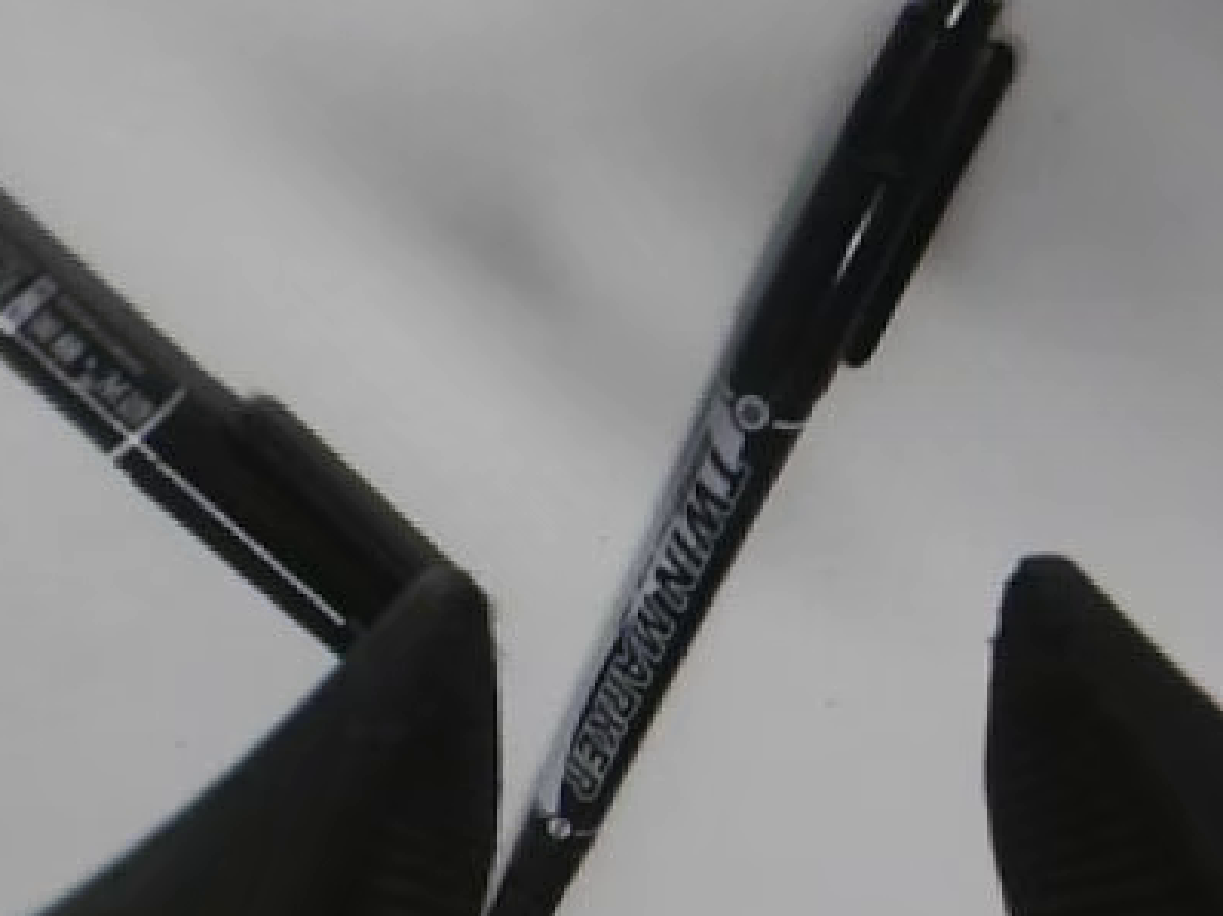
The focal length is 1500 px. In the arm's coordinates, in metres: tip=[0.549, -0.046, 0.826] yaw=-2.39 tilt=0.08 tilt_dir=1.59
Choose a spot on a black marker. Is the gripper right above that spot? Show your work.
Black marker: at (764, 451)
Going straight down, the gripper lands at: (769, 400)
Gap right in the picture ≈ 0.000 m
Gap up in the picture ≈ -0.006 m
Picture right, in the arm's axes = (cos(yaw), sin(yaw)) = (cos(-2.39), sin(-2.39)) = (-0.731, -0.683)
Picture up, in the arm's axes = (-sin(yaw), cos(yaw)) = (0.683, -0.731)
Move = gap right · picture right + gap up · picture up = 0.000 · (-0.731, -0.683) + (-0.006) · (0.683, -0.731) = (-0.004, 0.004) m
Target = tip + move = (0.549, -0.046) + (-0.004, 0.004) = (0.545, -0.042) m
Distance to move = √((-0.004)² + 0.004²) = 0.006 m
Lined up (within 0.02 m)? 0.006 < 0.02, so yes
